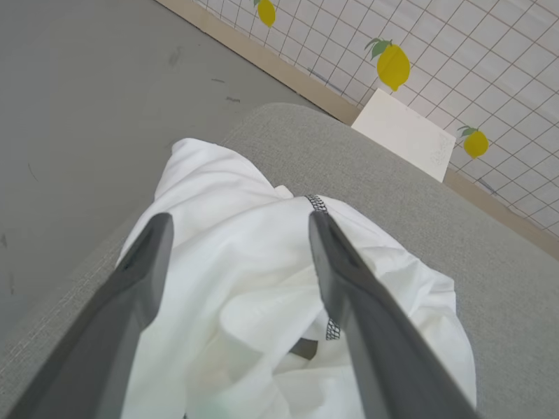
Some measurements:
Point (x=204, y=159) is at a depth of 27.2 cm.
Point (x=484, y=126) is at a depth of 82.8 cm.
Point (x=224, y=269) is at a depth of 19.8 cm.
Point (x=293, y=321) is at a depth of 17.9 cm.
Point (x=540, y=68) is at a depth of 70.6 cm.
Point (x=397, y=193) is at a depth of 37.7 cm.
